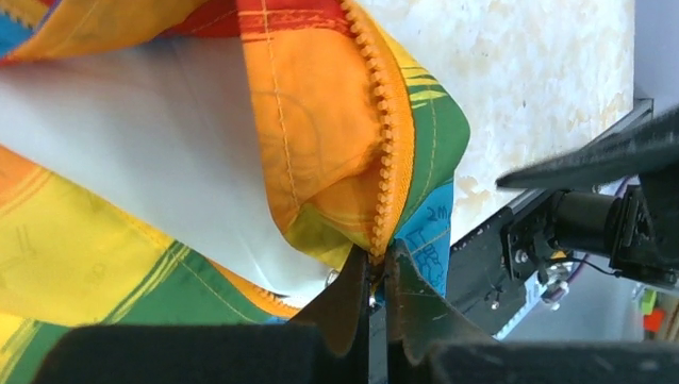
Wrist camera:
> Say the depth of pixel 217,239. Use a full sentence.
In this image, the depth of pixel 217,239 is roughly 198 millimetres.
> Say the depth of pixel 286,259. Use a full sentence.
In this image, the depth of pixel 286,259 is roughly 214 millimetres.
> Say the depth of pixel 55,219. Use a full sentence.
In this image, the depth of pixel 55,219 is roughly 161 millimetres.
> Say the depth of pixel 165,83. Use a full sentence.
In this image, the depth of pixel 165,83 is roughly 191 millimetres.
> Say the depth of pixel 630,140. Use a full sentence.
In this image, the depth of pixel 630,140 is roughly 149 millimetres.
